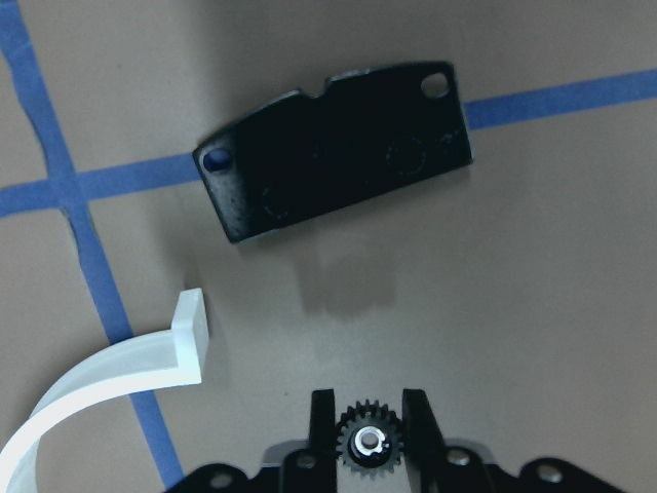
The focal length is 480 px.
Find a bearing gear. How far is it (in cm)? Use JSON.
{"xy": [371, 442], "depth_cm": 14.7}
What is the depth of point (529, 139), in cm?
17.1
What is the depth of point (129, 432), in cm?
19.8
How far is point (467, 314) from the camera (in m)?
0.192
